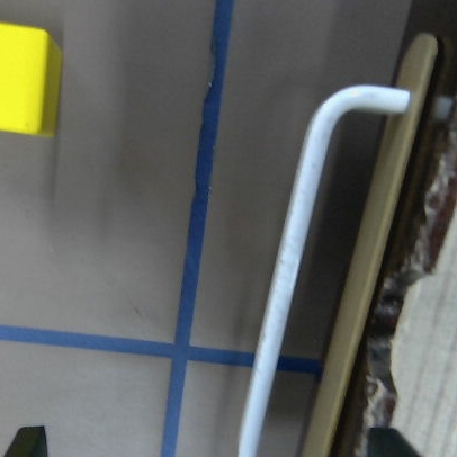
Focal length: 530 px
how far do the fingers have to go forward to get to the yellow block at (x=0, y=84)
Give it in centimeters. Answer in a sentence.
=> The yellow block at (x=0, y=84) lies ahead of the gripper tips, along the gripper axis, by 11.5 centimeters.
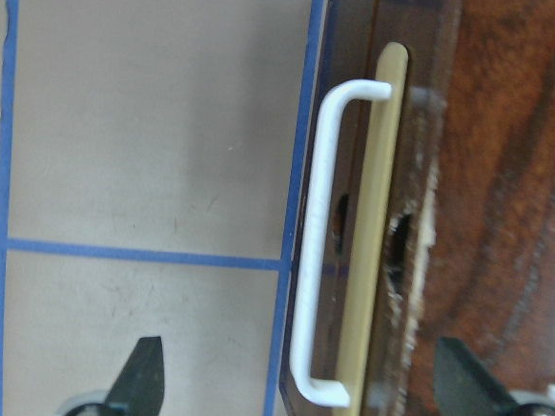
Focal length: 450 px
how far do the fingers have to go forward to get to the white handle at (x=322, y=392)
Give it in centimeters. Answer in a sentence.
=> The white handle at (x=322, y=392) lies ahead of the gripper tips, along the gripper axis, by 6.6 centimeters.
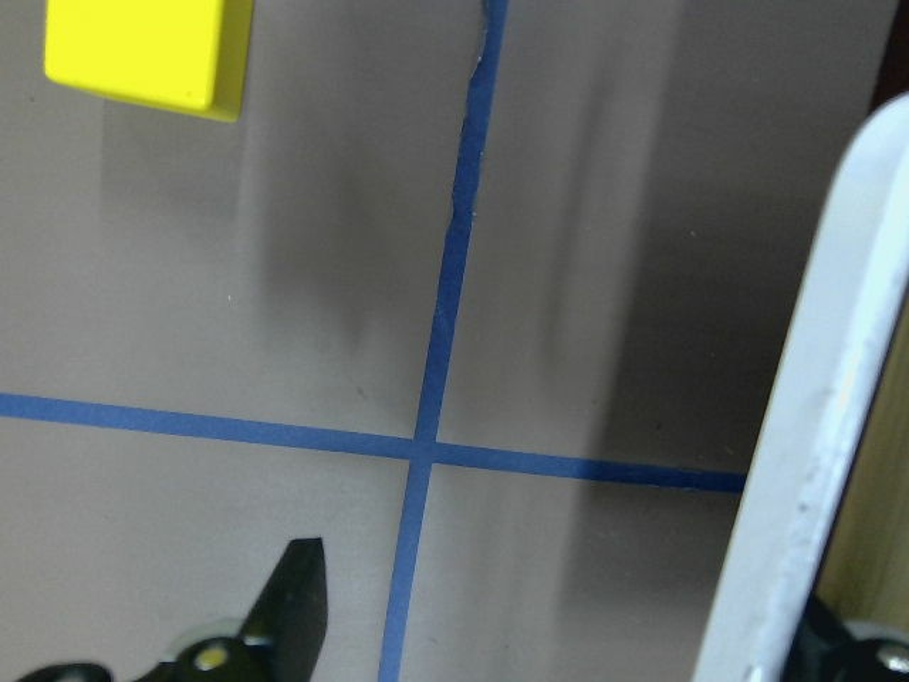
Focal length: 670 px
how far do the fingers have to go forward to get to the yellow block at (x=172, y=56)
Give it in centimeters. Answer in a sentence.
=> The yellow block at (x=172, y=56) lies ahead of the gripper tips, along the gripper axis, by 6.2 centimeters.
